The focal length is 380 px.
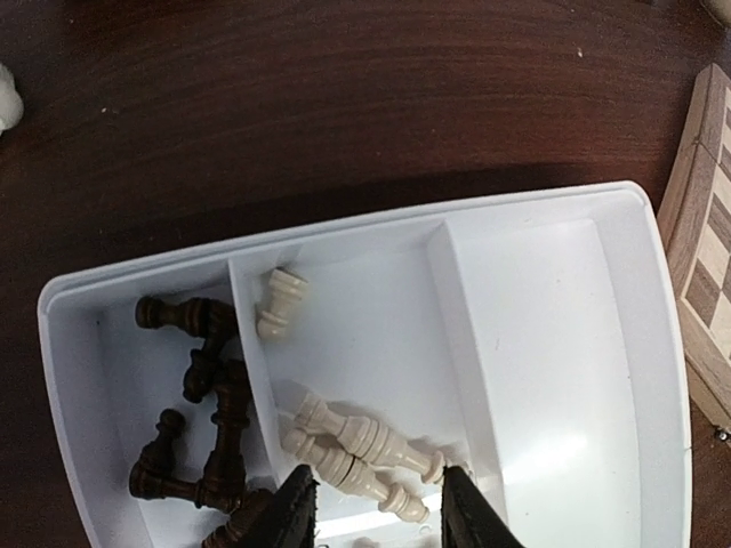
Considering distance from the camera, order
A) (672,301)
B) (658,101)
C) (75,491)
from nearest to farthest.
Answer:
(75,491)
(672,301)
(658,101)

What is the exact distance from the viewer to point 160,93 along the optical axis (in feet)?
0.556

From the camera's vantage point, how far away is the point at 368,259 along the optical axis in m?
0.165

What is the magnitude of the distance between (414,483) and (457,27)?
0.255 metres

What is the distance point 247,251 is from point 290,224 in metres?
0.045

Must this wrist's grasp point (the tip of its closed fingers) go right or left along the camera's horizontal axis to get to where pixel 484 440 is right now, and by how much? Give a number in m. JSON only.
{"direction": "right", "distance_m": 0.042}

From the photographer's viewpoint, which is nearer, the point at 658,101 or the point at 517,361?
the point at 517,361

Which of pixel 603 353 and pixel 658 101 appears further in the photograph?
pixel 658 101

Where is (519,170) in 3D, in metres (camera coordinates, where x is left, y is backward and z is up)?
(-0.075, -0.188, 0.061)

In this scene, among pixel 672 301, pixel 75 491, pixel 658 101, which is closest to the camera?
pixel 75 491

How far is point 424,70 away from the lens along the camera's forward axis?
0.191 m

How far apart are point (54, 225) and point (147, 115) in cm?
7.7

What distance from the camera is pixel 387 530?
14.7 cm

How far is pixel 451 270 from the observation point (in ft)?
0.478

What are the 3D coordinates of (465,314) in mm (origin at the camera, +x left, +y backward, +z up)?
(-33, -142, -11)

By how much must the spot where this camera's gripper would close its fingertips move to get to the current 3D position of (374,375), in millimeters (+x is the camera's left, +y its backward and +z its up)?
(2, -65, 15)

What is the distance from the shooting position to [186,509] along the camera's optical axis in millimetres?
136

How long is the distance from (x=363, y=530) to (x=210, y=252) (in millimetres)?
132

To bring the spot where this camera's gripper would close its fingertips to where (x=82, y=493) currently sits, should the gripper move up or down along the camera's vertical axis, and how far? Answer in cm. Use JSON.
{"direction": "down", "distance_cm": 2.7}

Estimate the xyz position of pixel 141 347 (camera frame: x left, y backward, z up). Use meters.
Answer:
(0.104, -0.146, -0.027)

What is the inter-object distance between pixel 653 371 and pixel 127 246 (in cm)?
26.5

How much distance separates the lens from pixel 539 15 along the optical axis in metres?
0.215

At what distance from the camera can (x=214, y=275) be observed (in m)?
0.139

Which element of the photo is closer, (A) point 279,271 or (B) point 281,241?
(B) point 281,241

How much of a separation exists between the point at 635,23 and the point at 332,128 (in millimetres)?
306

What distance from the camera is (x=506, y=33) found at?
206 millimetres

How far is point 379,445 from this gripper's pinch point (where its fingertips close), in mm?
49
